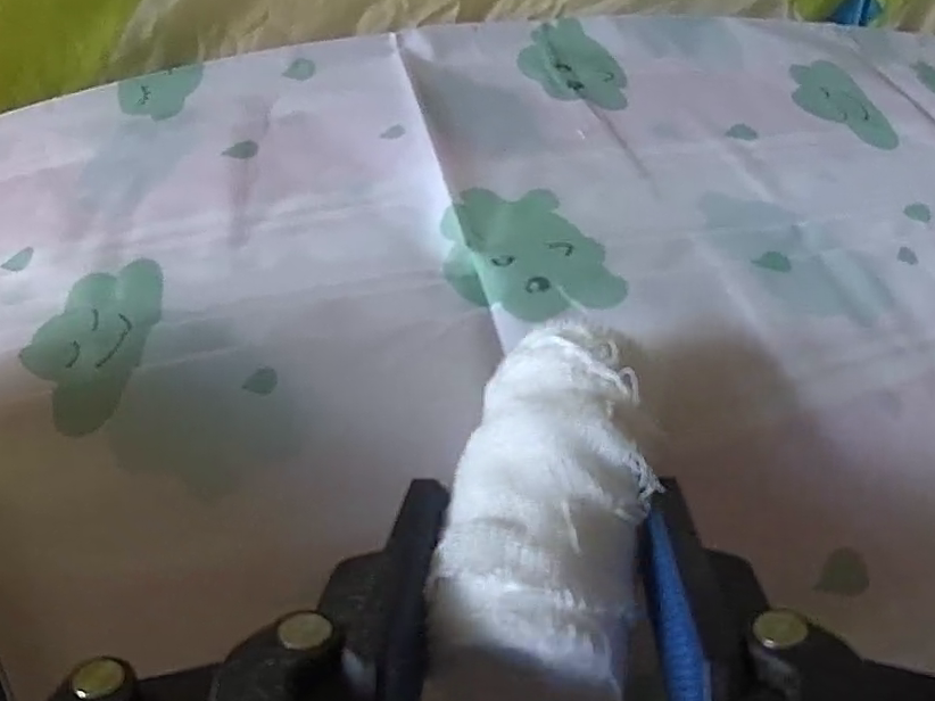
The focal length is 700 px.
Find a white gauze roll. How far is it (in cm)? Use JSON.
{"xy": [534, 576], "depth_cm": 9.1}
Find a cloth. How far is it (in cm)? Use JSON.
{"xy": [154, 339], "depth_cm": 16.6}
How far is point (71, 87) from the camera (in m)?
0.251
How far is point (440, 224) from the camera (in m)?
0.203
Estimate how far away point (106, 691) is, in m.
0.061
